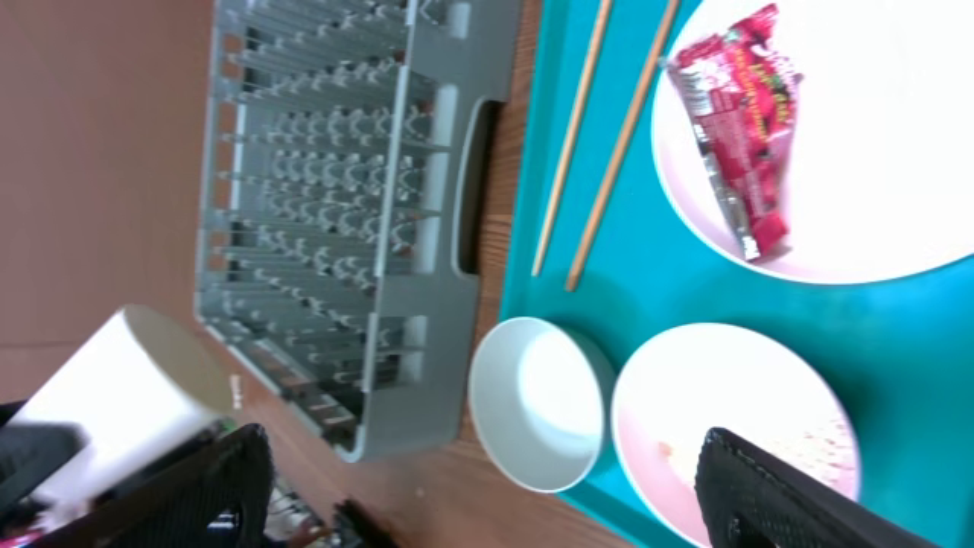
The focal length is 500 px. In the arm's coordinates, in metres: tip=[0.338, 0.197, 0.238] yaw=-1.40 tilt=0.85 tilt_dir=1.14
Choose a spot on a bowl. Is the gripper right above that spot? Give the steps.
Bowl: pixel (711, 375)
Where the gripper would land: (773, 347)
Error right in the picture ~ -0.036 m
Error up in the picture ~ -0.021 m
Picture right, in the arm's axes = (cos(yaw), sin(yaw)) = (cos(-1.40), sin(-1.40)) = (0.170, -0.985)
Picture up, in the arm's axes = (-sin(yaw), cos(yaw)) = (0.985, 0.170)
Move = error right * picture right + error up * picture up = -0.036 * (0.170, -0.985) + (-0.021) * (0.985, 0.170) = (-0.027, 0.032) m
Goal = tip + move = (0.338, 0.197) + (-0.027, 0.032) = (0.311, 0.229) m
Length of the move = sqrt((-0.027)**2 + 0.032**2) = 0.042 m
Lined up (within 0.02 m)? 0.042 >= 0.02, so no
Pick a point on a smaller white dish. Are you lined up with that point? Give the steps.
Smaller white dish: pixel (542, 375)
Where the gripper would land: (773, 347)
Error right in the picture ~ -0.167 m
Error up in the picture ~ -0.041 m
Picture right, in the arm's axes = (cos(yaw), sin(yaw)) = (cos(-1.40), sin(-1.40)) = (0.170, -0.985)
Picture up, in the arm's axes = (-sin(yaw), cos(yaw)) = (0.985, 0.170)
Move = error right * picture right + error up * picture up = -0.167 * (0.170, -0.985) + (-0.041) * (0.985, 0.170) = (-0.069, 0.158) m
Goal = tip + move = (0.338, 0.197) + (-0.069, 0.158) = (0.269, 0.355) m
Length of the move = sqrt((-0.069)**2 + 0.158**2) = 0.172 m
Lined up (within 0.02 m)? 0.172 >= 0.02, so no
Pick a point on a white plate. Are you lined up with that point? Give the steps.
White plate: pixel (877, 184)
Where the gripper would land: (773, 347)
Error right in the picture ~ 0.042 m
Error up in the picture ~ 0.082 m
Picture right, in the arm's axes = (cos(yaw), sin(yaw)) = (cos(-1.40), sin(-1.40)) = (0.170, -0.985)
Picture up, in the arm's axes = (-sin(yaw), cos(yaw)) = (0.985, 0.170)
Move = error right * picture right + error up * picture up = 0.042 * (0.170, -0.985) + 0.082 * (0.985, 0.170) = (0.088, -0.027) m
Goal = tip + move = (0.338, 0.197) + (0.088, -0.027) = (0.426, 0.170) m
Length of the move = sqrt(0.088**2 + (-0.027)**2) = 0.092 m
Lined up (within 0.02 m)? 0.092 >= 0.02, so no
